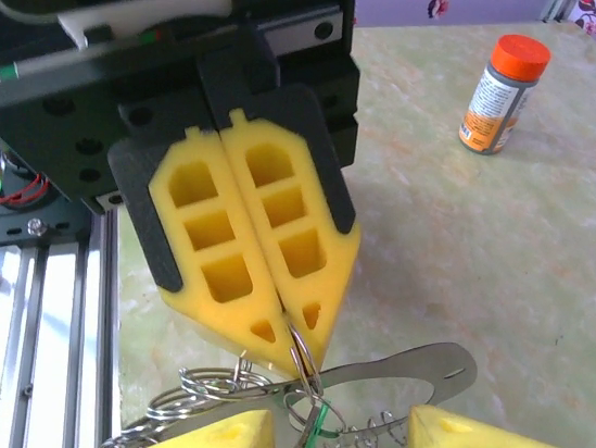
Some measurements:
Quick check: how far is the orange-capped bottle @ column 519, row 60 from the silver screw @ column 37, row 227?
Options: 0.30 m | 0.44 m | 0.65 m | 0.96 m
0.44 m

Compared to 0.03 m, is the orange-capped bottle wider?
Options: No | Yes
Yes

How far is the orange-capped bottle from me, looking through this camera?
Options: 0.38 m | 0.73 m
0.38 m

